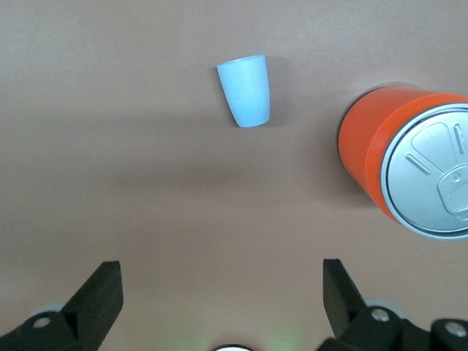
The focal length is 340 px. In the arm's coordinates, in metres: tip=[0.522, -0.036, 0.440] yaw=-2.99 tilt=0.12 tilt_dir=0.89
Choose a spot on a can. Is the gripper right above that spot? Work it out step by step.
Can: at (434, 156)
Going straight down, the gripper lands at: (259, 125)
Gap right in the image ≈ 0.211 m
Gap up in the image ≈ -0.007 m
Image right, in the arm's axes = (cos(yaw), sin(yaw)) = (cos(-2.99), sin(-2.99)) = (-0.989, -0.151)
Image up, in the arm's axes = (-sin(yaw), cos(yaw)) = (0.151, -0.989)
Move = gap right * image right + gap up * image up = 0.211 * (-0.989, -0.151) + (-0.007) * (0.151, -0.989) = (-0.210, -0.025) m
Goal = tip + move = (0.522, -0.036) + (-0.210, -0.025) = (0.312, -0.061) m
Distance to move = sqrt((-0.210)^2 + (-0.025)^2) = 0.211 m
Lined up (within 0.02 m)? 0.211 >= 0.02, so no
